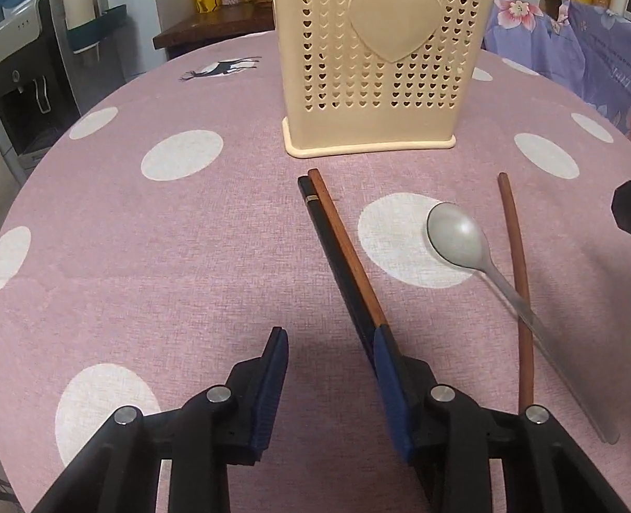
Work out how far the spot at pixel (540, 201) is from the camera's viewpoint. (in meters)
About 0.189m

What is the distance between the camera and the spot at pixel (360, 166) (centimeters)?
About 21.1cm

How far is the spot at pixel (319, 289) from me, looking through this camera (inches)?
About 6.1in

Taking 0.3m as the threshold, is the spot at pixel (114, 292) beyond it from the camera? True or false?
False

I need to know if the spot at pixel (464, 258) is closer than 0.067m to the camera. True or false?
False

